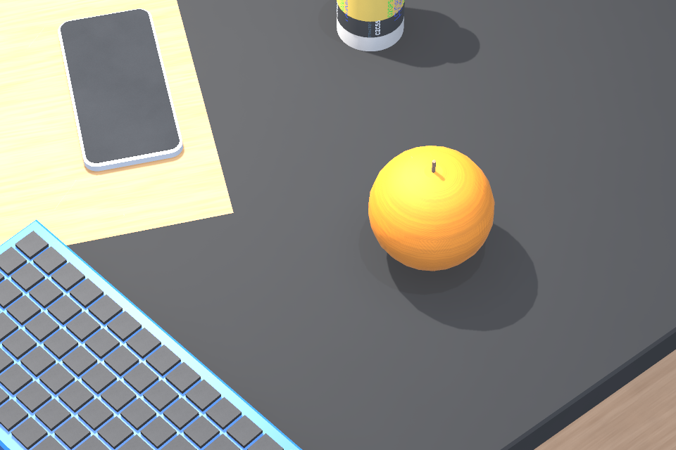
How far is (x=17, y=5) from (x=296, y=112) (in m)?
0.242

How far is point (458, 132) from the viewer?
126.5 cm

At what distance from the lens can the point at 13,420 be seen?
43.25 inches

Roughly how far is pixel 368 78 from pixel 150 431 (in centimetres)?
34.4

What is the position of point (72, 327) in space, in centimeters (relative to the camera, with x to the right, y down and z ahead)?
(-17.3, 6.7, 114.2)

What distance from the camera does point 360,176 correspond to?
1241 millimetres

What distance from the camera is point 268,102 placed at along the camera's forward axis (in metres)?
1.284

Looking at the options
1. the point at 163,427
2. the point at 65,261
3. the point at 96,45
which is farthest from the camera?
the point at 96,45

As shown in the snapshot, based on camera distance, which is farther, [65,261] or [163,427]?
[65,261]

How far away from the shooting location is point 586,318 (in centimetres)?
116.5

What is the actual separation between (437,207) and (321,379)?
5.31 inches

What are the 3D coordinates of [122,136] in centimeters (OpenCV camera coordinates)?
(-15.4, -6.3, 125.3)

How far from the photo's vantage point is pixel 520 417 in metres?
1.118

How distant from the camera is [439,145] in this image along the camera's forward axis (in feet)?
4.127

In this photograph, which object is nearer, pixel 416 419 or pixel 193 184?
pixel 416 419

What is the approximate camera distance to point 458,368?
3.742 feet

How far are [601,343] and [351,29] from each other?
0.315 meters

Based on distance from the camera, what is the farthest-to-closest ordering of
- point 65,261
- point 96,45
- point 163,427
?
point 96,45, point 65,261, point 163,427

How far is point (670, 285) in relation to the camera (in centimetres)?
118.1

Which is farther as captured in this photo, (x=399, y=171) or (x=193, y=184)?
(x=193, y=184)

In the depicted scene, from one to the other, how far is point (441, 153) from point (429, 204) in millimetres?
42

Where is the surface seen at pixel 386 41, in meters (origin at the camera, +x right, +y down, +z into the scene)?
(0.037, -0.138, 1.310)

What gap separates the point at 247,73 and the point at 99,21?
122mm
